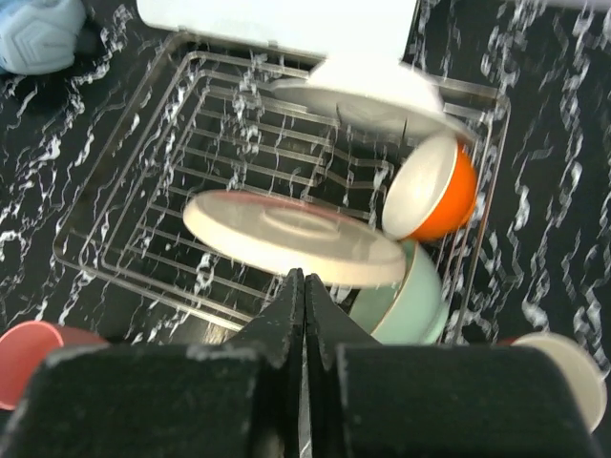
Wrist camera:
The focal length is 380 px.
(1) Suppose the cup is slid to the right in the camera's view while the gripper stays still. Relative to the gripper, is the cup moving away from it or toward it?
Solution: toward it
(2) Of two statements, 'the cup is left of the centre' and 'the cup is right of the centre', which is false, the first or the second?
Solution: the second
